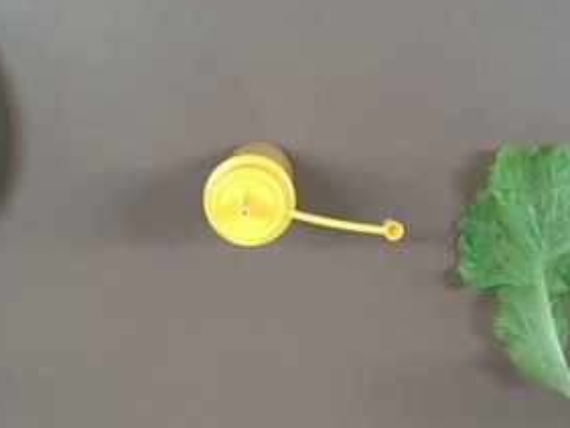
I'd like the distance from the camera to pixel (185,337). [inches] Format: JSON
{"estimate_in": 22.4}
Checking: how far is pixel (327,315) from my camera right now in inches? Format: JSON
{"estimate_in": 22.2}
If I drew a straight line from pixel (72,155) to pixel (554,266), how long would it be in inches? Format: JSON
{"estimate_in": 13.4}
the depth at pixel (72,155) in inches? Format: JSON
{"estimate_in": 21.5}
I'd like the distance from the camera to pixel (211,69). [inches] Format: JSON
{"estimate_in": 21.1}
